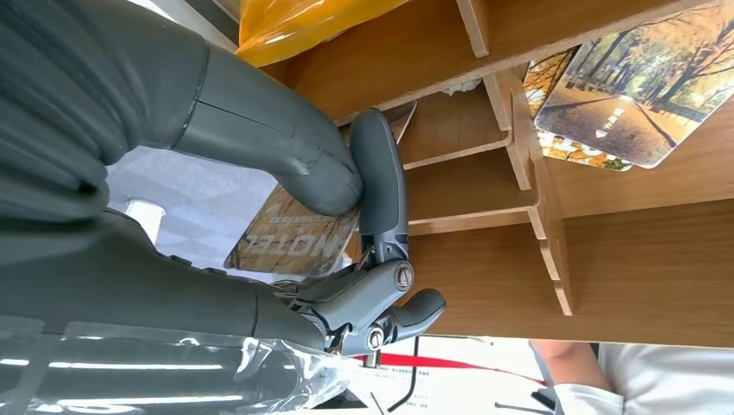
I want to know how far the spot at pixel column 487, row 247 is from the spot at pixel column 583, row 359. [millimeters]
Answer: ~617 millimeters
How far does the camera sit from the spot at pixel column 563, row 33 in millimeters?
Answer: I'd estimate 96 millimeters.
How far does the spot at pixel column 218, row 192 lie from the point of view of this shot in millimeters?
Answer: Looks like 2547 millimeters.
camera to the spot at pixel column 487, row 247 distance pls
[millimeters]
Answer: Approximately 213 millimeters.
